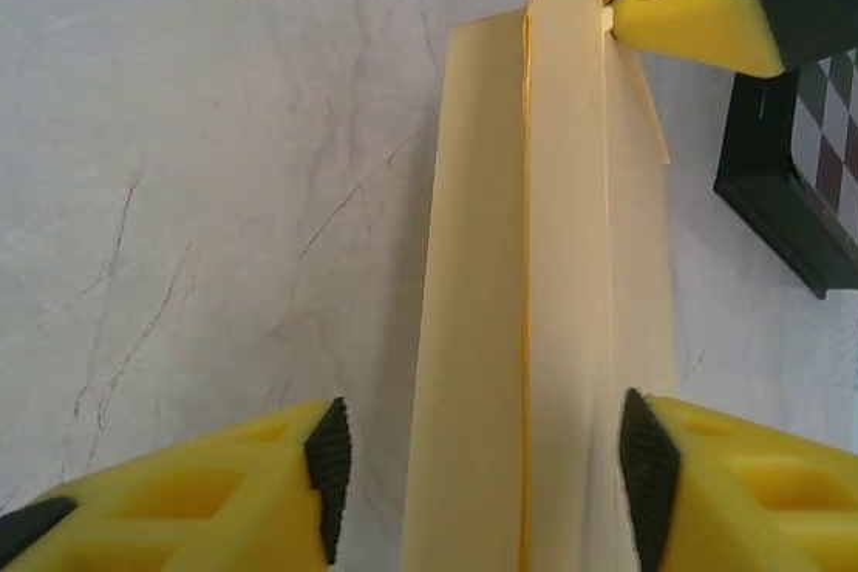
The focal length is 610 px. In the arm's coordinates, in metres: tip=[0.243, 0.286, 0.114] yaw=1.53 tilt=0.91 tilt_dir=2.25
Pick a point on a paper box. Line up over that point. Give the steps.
Paper box: pixel (544, 296)
Going straight down, the gripper lands at: (412, 411)
Gap right in the image ≈ 0.009 m
Gap up in the image ≈ 0.020 m
Image right, in the arm's axes = (cos(yaw), sin(yaw)) = (cos(1.53), sin(1.53)) = (0.041, 0.999)
Image up, in the arm's axes = (-sin(yaw), cos(yaw)) = (-0.999, 0.041)
Move = gap right · image right + gap up · image up = 0.009 · (0.041, 0.999) + 0.020 · (-0.999, 0.041) = (-0.020, 0.010) m
Target = tip + move = (0.243, 0.286) + (-0.020, 0.010) = (0.223, 0.296) m
Length of the move = √((-0.020)² + 0.010²) = 0.022 m
Lined up before the move (within 0.02 m)? 0.022 ≥ 0.02, so no
